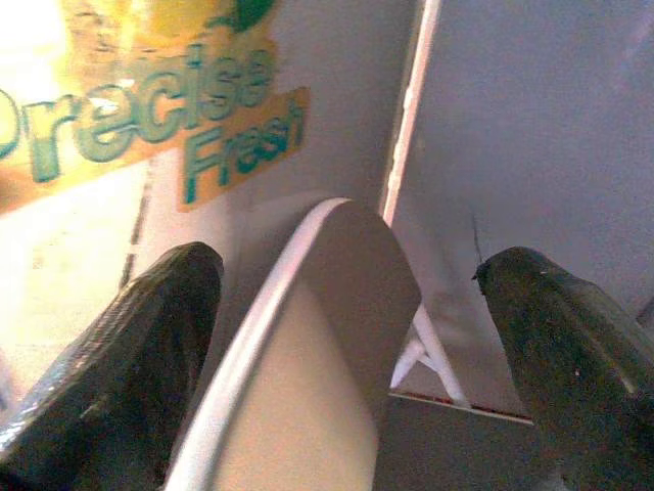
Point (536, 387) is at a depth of 7.9 cm.
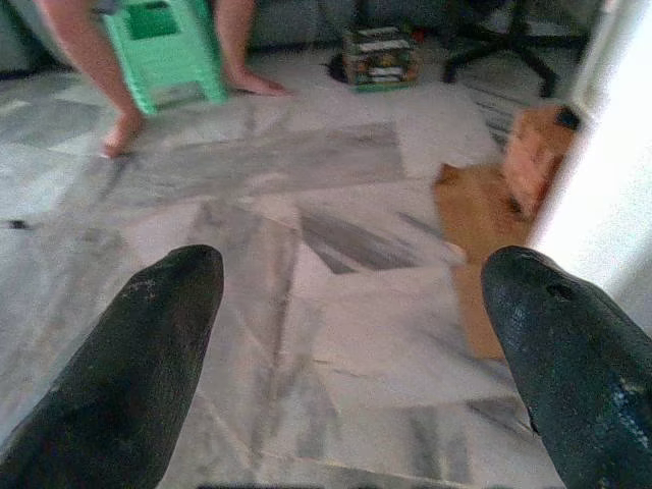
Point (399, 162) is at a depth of 119.6 cm.
